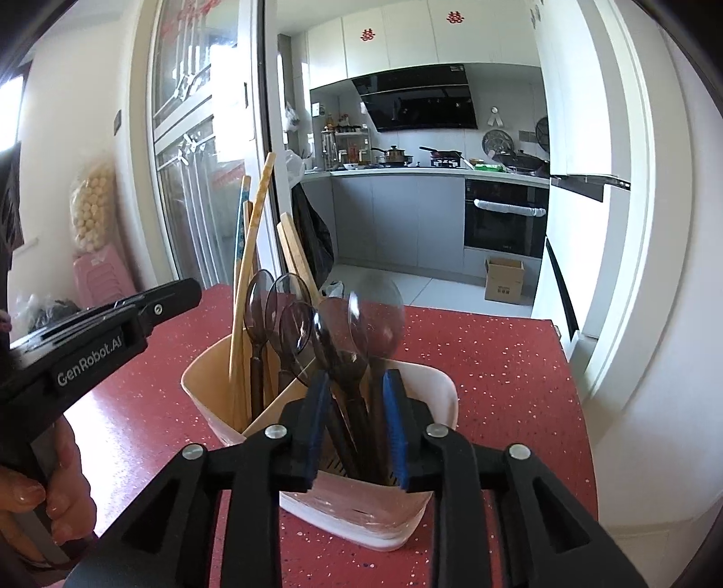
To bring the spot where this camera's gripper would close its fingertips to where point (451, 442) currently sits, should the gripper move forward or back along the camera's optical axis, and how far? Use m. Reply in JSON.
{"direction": "back", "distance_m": 0.058}

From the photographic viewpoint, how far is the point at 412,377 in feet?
0.479

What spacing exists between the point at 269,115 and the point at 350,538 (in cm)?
65.2

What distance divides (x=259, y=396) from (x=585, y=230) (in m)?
0.619

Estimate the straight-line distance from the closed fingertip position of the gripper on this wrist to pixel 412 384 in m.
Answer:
0.036

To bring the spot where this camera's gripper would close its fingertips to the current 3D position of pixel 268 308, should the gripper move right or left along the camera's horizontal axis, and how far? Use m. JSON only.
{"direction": "left", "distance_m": 0.057}

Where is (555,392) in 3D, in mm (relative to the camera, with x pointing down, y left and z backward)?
(99, -240, -257)

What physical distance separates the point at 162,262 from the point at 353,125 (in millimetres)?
2028

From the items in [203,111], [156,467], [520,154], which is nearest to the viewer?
[156,467]

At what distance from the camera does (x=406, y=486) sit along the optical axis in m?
0.067

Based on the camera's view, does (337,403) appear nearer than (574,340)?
Yes

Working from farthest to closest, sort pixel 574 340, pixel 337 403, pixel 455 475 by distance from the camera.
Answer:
pixel 574 340, pixel 337 403, pixel 455 475

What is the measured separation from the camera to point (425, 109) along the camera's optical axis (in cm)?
169.9

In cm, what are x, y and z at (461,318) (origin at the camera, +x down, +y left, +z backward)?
(1.5, -17.4, -42.9)

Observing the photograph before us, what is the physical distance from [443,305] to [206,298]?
1325 millimetres

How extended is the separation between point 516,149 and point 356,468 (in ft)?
7.383

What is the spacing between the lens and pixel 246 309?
0.602 feet

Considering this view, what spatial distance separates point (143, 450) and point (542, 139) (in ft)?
8.016

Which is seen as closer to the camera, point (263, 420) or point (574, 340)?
point (263, 420)

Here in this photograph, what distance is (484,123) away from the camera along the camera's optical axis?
1579mm

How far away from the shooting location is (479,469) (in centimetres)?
6.4

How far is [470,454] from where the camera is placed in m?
0.065

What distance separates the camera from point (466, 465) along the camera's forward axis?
0.062 metres

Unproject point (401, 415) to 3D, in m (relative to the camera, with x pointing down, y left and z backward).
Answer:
(0.035, -0.016, -0.087)

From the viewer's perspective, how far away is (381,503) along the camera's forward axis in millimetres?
98

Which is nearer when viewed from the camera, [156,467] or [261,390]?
[261,390]

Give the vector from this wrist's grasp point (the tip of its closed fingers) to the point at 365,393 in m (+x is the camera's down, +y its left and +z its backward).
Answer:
(0.012, -0.005, -0.026)
